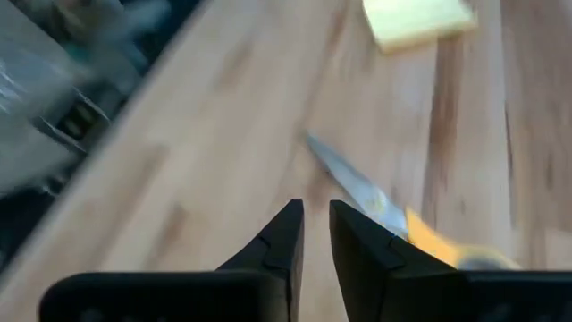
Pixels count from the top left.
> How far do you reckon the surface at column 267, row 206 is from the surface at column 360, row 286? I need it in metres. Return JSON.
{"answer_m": 0.141}
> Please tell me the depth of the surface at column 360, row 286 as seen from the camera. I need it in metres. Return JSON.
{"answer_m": 0.071}
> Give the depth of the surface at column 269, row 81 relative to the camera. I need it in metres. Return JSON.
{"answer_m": 0.288}
